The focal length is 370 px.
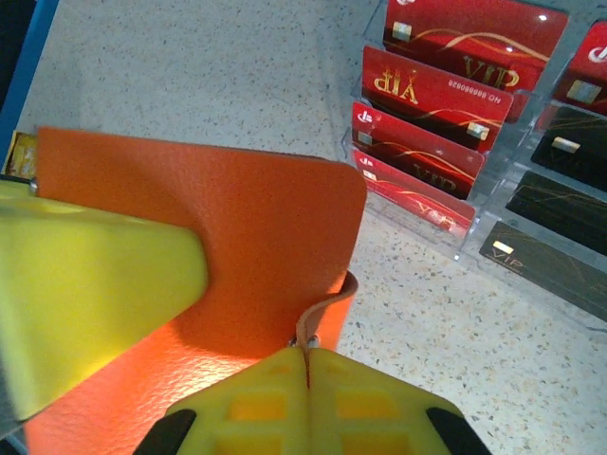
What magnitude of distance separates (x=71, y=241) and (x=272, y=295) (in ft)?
0.131

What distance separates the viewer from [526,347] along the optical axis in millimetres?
238

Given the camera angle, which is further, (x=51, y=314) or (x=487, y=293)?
(x=487, y=293)

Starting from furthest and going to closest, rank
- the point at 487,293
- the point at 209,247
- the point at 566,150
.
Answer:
the point at 487,293 → the point at 566,150 → the point at 209,247

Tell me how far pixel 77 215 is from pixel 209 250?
2.6 centimetres

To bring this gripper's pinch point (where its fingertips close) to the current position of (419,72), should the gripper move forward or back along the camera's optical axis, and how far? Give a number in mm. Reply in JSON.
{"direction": "forward", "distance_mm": 104}

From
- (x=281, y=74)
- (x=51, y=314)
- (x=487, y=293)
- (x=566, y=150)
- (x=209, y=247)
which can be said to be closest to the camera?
(x=51, y=314)

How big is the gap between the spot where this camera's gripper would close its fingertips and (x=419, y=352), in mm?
195

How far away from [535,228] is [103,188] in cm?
23.5

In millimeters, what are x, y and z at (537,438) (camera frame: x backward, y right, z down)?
(-230, 145, 130)

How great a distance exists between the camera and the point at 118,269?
0.223 feet

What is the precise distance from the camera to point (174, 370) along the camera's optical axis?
0.090 m

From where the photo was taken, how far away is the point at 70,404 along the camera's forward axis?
0.093m

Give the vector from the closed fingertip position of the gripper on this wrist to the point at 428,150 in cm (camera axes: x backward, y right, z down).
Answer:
(-12.6, 7.2, -8.3)

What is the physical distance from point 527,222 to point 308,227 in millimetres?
198

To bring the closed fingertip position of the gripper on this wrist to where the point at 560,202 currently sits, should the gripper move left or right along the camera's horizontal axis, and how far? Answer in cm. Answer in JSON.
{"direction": "right", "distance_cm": 13.0}

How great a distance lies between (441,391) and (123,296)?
0.245m

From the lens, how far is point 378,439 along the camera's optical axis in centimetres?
5.8

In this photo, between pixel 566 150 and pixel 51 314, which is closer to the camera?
pixel 51 314

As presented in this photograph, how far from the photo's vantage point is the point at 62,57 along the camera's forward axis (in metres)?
0.476

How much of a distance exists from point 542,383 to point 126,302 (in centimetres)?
25.9

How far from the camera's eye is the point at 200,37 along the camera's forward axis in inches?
15.16

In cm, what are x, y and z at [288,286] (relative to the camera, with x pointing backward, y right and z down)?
(-8.2, -0.4, 1.2)

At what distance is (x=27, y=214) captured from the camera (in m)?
0.058

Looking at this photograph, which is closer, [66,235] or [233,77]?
[66,235]

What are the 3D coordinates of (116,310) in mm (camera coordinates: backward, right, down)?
(-68, -35, 15)

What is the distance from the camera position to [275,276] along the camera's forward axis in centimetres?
8.1
